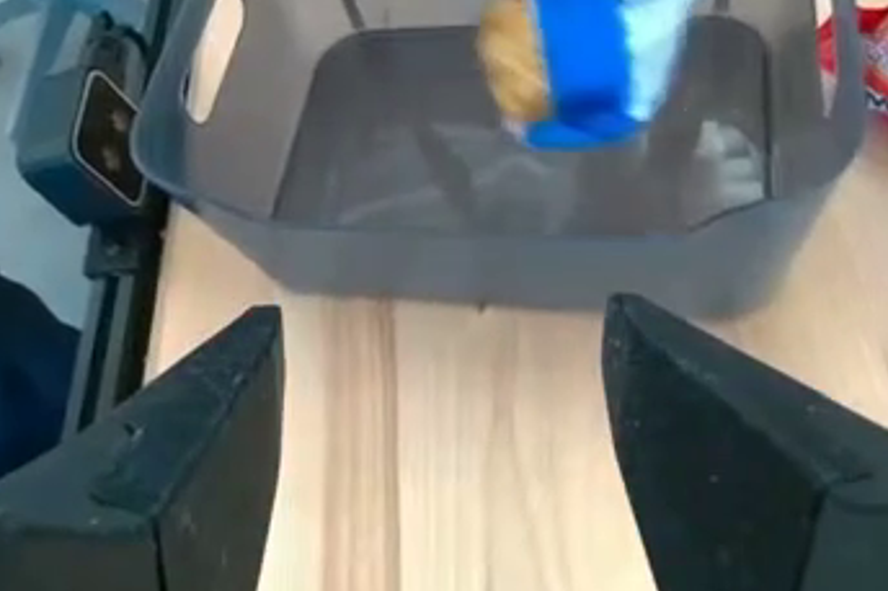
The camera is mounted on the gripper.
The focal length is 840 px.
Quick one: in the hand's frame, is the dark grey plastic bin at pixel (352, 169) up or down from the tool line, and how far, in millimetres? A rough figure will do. down: 47
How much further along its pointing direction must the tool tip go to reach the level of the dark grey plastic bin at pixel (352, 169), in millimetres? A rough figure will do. 215
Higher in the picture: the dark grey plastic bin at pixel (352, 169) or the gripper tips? the dark grey plastic bin at pixel (352, 169)
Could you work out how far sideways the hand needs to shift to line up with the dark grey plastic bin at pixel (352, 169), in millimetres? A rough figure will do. left: 12
